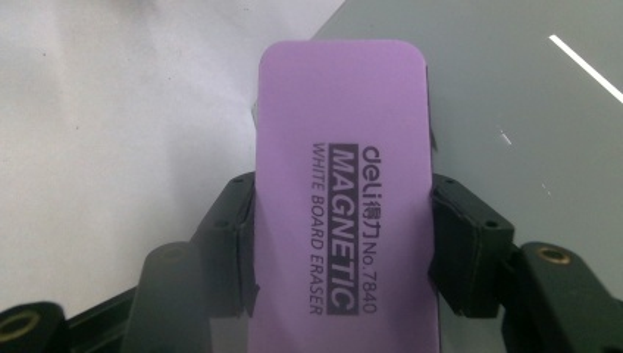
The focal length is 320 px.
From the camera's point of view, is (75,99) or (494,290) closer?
(494,290)

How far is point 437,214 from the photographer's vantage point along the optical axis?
0.256 ft

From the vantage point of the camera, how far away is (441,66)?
11.7cm

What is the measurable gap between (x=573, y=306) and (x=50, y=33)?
0.233m

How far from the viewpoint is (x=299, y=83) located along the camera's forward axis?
3.24 inches

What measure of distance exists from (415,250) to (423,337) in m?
0.019

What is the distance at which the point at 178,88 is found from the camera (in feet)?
0.583

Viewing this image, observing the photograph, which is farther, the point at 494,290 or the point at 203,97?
the point at 203,97

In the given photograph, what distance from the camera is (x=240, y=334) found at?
119mm

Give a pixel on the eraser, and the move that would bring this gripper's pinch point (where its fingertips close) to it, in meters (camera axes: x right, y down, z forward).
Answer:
[341, 183], offset (-0.002, -0.005, -0.036)

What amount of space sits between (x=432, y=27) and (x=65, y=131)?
6.35 inches

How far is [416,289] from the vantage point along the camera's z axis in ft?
0.239

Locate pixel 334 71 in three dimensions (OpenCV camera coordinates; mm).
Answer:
(6, -27, 83)

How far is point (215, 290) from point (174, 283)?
0.047 feet

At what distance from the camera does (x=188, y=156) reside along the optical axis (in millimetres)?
158

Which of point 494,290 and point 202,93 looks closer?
point 494,290

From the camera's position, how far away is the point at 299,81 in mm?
82

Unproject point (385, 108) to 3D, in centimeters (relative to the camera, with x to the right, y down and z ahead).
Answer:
(1.9, -1.7, 8.1)

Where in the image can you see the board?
[515, 88]
